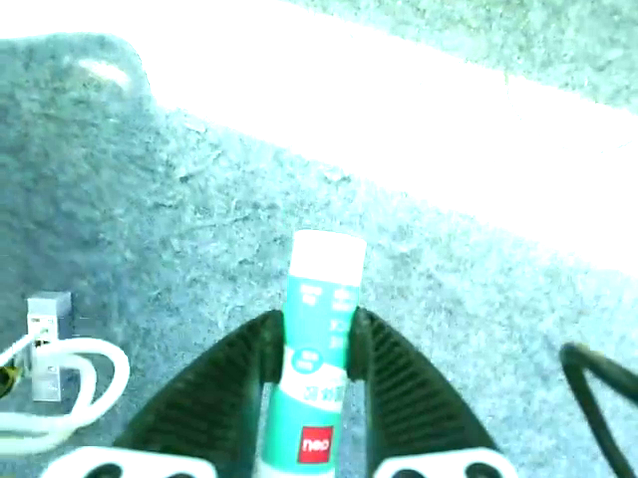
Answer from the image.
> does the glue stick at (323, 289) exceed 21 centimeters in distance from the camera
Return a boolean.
false
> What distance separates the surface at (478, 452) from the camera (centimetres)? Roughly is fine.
8 centimeters
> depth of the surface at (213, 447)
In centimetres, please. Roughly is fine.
8 centimeters
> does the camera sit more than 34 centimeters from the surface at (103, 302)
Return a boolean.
false
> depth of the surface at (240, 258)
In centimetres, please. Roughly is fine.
24 centimeters
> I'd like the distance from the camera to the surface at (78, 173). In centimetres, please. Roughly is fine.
24 centimeters
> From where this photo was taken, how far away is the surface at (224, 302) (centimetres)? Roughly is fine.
25 centimeters
